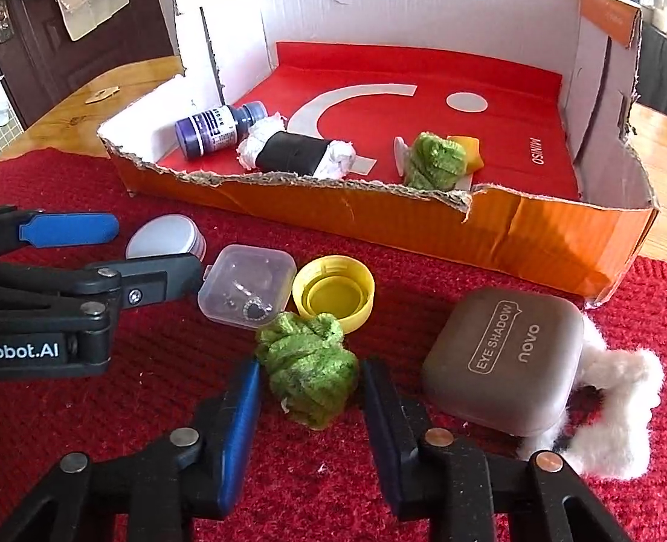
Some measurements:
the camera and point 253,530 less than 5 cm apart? No.
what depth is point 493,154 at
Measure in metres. About 0.21 m.
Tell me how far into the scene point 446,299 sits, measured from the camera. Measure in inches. About 6 in.
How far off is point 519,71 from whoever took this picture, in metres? About 0.24 m.
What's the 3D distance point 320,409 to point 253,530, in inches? About 2 in.
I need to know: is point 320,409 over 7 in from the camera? No.
